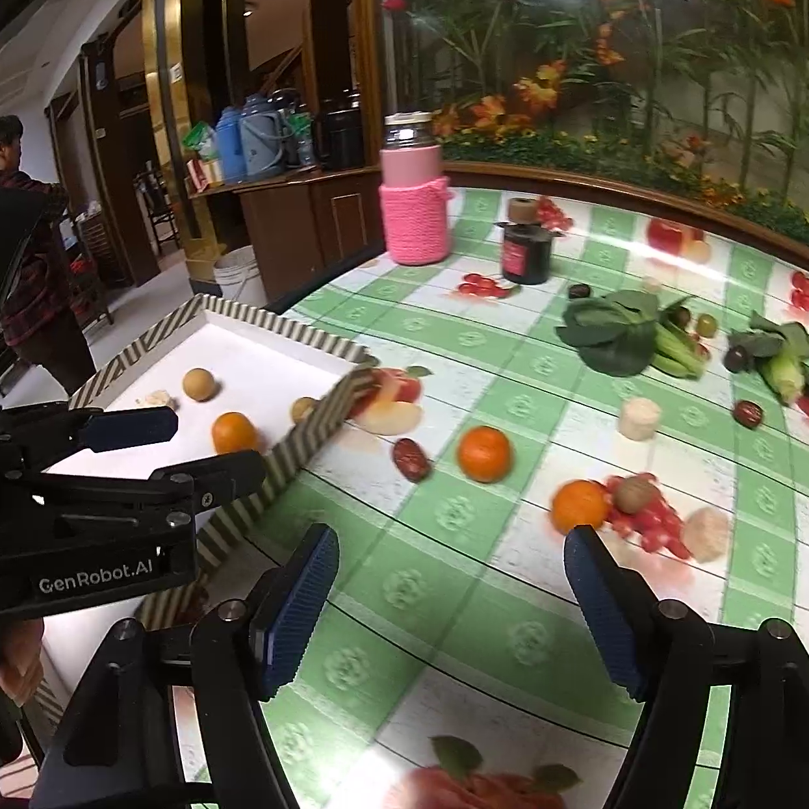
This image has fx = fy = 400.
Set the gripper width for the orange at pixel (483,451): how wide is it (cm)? about 3.2 cm
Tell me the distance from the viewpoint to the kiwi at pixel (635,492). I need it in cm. about 20.2 cm
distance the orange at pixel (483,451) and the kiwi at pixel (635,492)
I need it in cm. about 8.9 cm
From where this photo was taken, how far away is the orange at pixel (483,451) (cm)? about 22.2 cm
